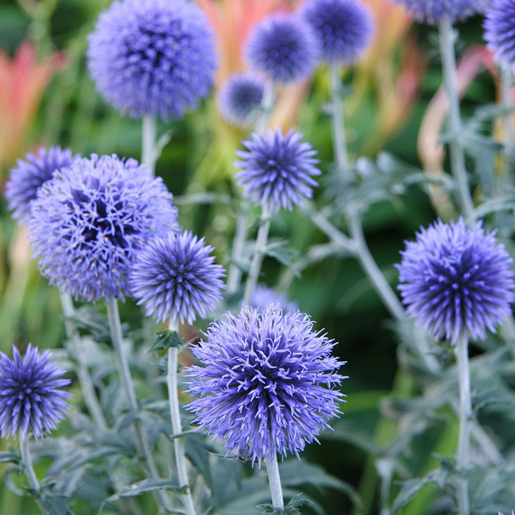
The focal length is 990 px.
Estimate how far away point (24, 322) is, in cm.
51.8
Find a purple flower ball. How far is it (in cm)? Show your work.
Position in the image: (265, 383)
Edge pixels: (187, 407), (342, 362)
Span in pixels = √((342 − 187)² + (407 − 362)²) = 161 px
Actual span ≈ 4.0 cm
Distance from the camera = focal length × actual span ÷ span in pixels = 990 × 4.0 ÷ 161 = 24.6 cm
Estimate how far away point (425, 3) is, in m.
0.35
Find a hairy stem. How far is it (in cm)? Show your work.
Position in the image: (454, 115)
Edge pixels: (445, 17), (464, 215)
Span in pixels = √((464 − 445)² + (215 − 17)²) = 199 px
Actual span ≈ 7.3 cm
Distance from the camera = focal length × actual span ÷ span in pixels = 990 × 7.3 ÷ 199 = 36.3 cm
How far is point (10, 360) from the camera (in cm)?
26.6
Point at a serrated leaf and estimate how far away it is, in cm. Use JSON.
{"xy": [167, 340], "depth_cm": 26.0}
